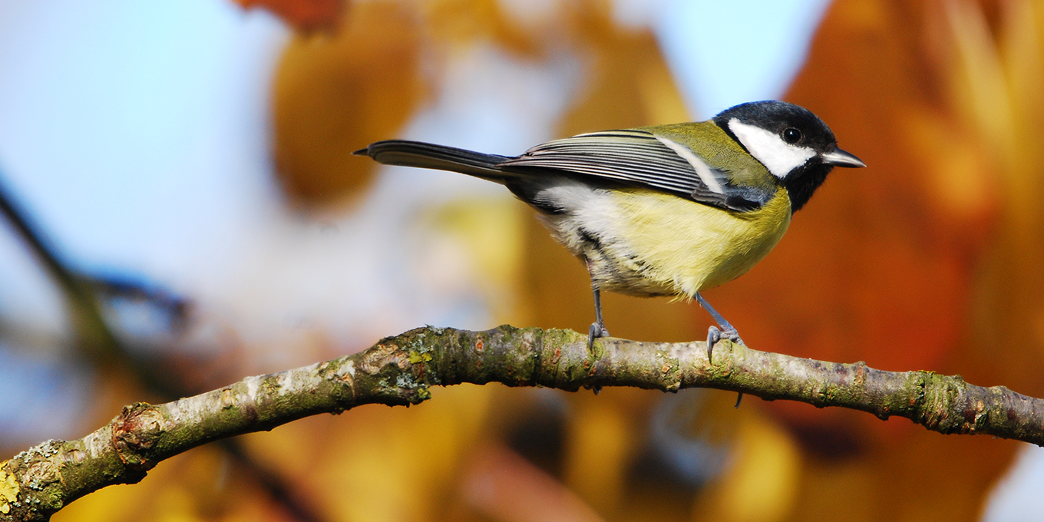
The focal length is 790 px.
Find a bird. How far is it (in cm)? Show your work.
Position in the image: (659, 196)
Edges: (358, 154), (863, 163)
Size in pixels = √((863 − 358)² + (163 − 154)²) = 505 px
Actual size ≈ 13.5 cm
Depth = focal length × actual size / size in pixels = 790 × 13.5 / 505 = 21.1 cm
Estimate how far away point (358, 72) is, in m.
0.248
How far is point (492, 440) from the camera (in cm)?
24.0
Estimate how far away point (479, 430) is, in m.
0.240
